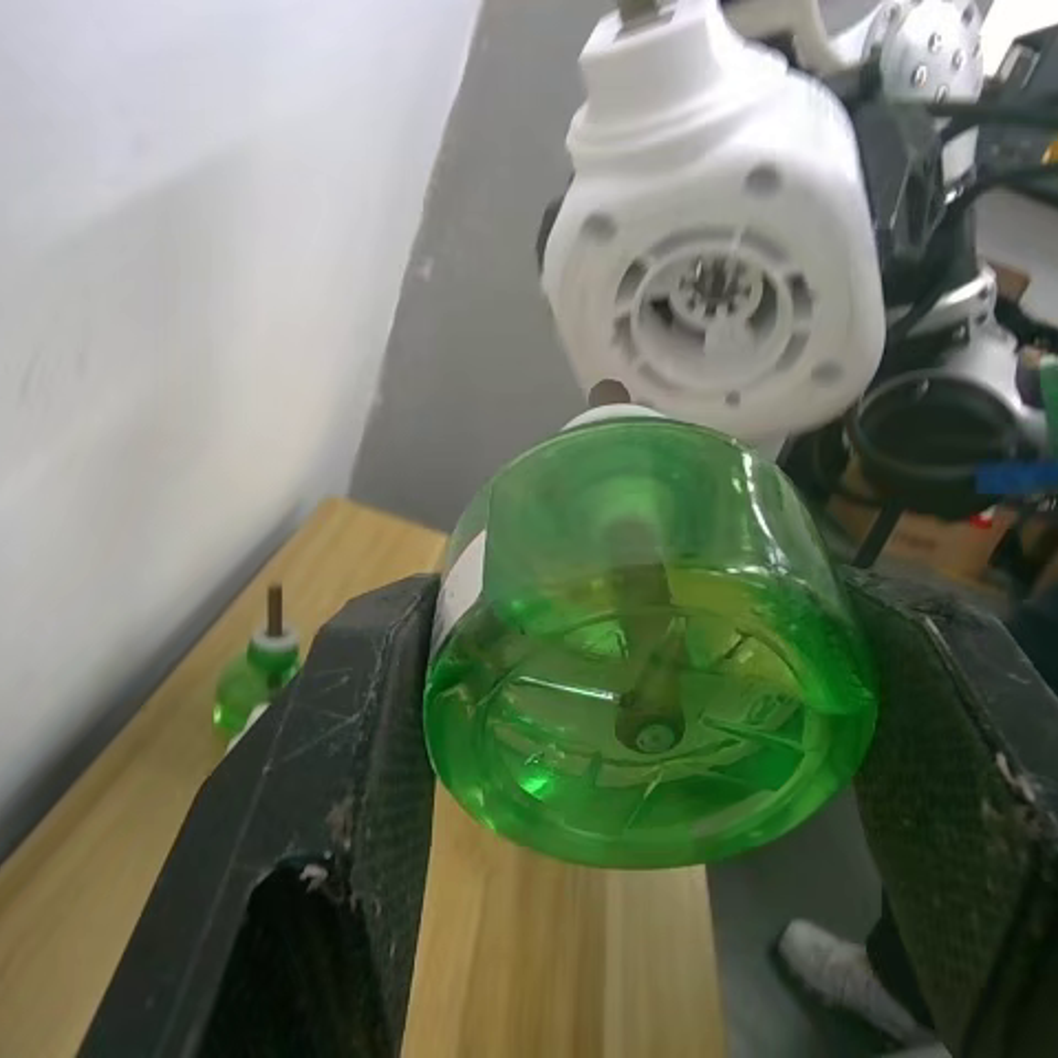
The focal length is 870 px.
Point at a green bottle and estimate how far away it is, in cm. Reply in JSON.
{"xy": [649, 673], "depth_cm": 8.2}
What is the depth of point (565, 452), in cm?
9.5
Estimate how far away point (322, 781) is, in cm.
6.2
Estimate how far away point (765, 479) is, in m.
0.091
